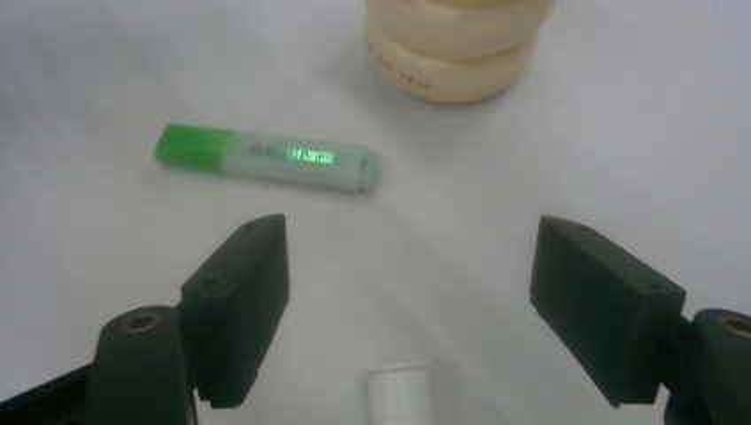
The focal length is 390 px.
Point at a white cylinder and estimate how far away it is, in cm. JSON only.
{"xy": [397, 381], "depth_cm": 14.4}
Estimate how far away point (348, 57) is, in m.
0.25
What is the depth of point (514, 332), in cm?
17.5
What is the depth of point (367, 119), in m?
0.23
